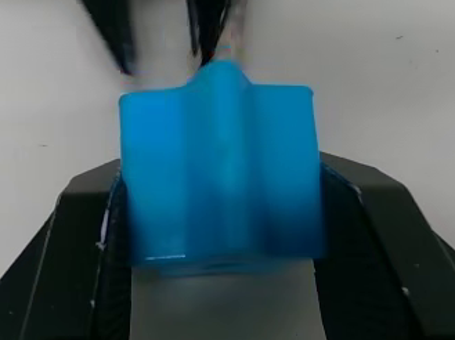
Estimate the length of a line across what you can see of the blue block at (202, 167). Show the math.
Real size ≈ 3.0 cm
Opposite edges: (122, 172), (318, 160)
Size in the image = √((318 − 122)² + (172 − 160)²) = 196 px
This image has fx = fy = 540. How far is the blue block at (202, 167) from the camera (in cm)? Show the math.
Depth = focal length × real size ÷ size in the image = 540 × 3.0 ÷ 196 = 8.3 cm
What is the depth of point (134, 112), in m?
0.09
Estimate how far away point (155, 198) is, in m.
0.08
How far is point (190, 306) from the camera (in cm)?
9.3
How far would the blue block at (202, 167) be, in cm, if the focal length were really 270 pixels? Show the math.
Depth = focal length × real size ÷ size in the image = 270 × 3.0 ÷ 196 = 4.1 cm
